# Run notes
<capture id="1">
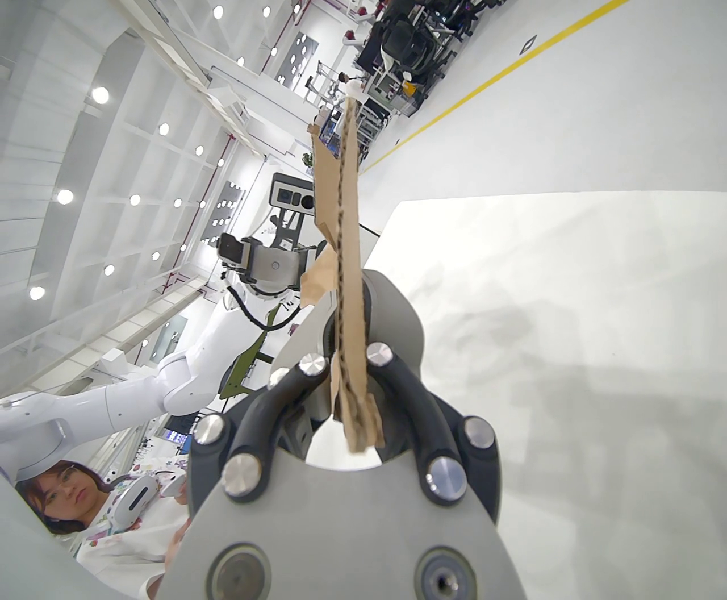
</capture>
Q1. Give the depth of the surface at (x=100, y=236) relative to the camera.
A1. That's 4.23 m.

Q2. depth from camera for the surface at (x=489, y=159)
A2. Looks like 1.20 m.

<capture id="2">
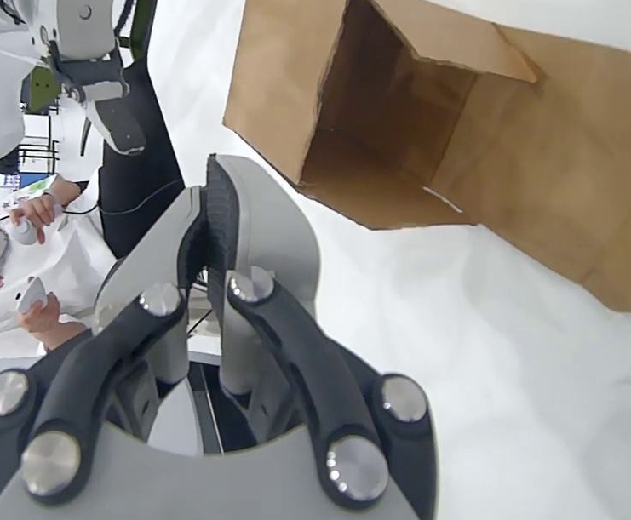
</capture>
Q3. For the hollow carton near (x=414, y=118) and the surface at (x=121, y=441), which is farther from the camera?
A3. Probably the hollow carton near (x=414, y=118).

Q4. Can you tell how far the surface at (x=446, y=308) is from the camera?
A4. It's about 0.23 m away.

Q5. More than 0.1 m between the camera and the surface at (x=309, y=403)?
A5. No

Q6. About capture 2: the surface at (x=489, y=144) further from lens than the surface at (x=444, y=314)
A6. No

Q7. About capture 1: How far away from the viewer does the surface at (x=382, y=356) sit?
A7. Around 0.08 m.

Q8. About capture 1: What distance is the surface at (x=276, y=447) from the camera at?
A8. About 0.06 m.

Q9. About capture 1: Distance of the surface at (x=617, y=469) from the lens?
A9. Depth: 0.13 m.

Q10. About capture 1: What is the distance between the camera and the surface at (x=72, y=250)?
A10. Somewhere near 3.84 m.

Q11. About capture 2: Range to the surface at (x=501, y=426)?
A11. Depth: 0.21 m.

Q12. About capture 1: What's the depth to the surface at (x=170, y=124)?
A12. It's roughly 4.38 m from the lens.

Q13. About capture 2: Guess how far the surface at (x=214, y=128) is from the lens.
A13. It's 0.42 m away.

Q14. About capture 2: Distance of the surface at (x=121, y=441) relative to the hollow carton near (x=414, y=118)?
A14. Just about 0.20 m.

